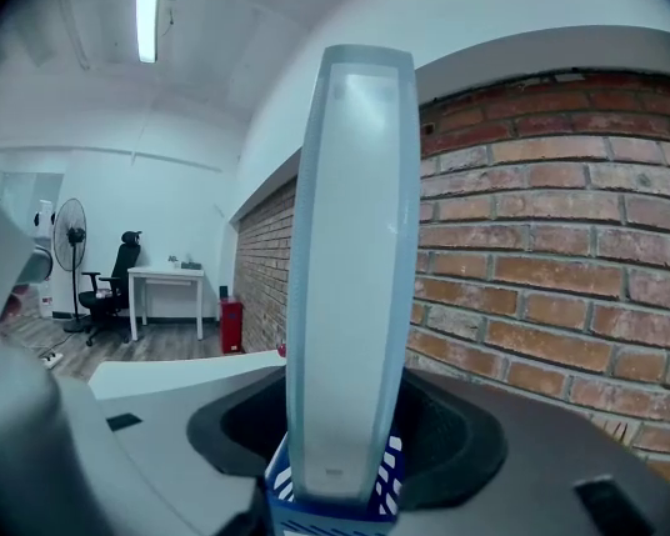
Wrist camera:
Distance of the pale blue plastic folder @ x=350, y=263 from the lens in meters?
~0.063 metres

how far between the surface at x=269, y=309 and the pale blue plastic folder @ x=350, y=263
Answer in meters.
~1.195 metres

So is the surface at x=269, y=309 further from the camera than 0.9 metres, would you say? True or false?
true

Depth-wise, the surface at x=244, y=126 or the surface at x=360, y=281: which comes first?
the surface at x=360, y=281

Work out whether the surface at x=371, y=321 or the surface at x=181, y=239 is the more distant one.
the surface at x=181, y=239

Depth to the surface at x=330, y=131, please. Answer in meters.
~0.067 metres

